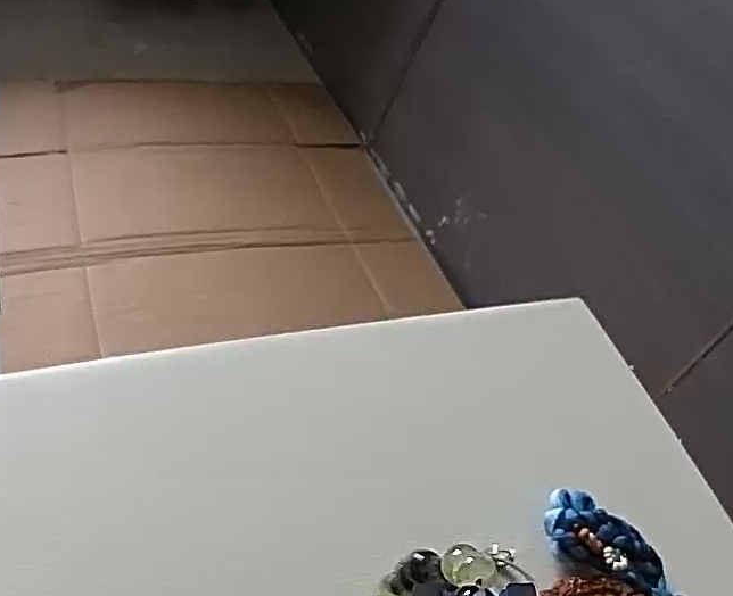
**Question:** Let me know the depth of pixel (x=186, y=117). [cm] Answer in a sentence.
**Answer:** I'd say 122.3cm.

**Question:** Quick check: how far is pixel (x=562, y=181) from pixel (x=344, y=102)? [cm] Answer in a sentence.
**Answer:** The distance is about 62.2cm.

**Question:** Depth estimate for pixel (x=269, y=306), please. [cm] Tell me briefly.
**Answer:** Estimated at 96.1cm.

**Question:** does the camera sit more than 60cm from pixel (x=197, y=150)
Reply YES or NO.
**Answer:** YES

